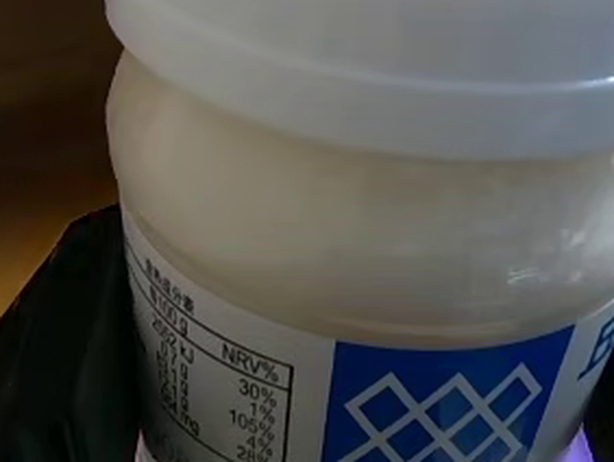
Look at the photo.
Prompt: Estimate depth: the bottle at (419, 90). Round it. Write numbers in words.
Response: two inches

Prompt: Using depth, how far is the surface at (593, 199) from the surface at (29, 441)? Round it. Write numbers in words.
Response: two inches

Prompt: For the surface at (107, 264) and the surface at (525, 227), how much farther from the camera is the first? Round it. Write numbers in words.
Response: one inch

Prompt: distance from camera to the surface at (77, 319)? Round it. Write numbers in words.
Response: three inches

Prompt: What's the depth of the surface at (29, 441) in this frame? Round it. Write numbers in words.
Response: three inches

Prompt: Tell me the distance from the viewpoint to the surface at (604, 354). Round it. Write numbers in words.
Response: three inches

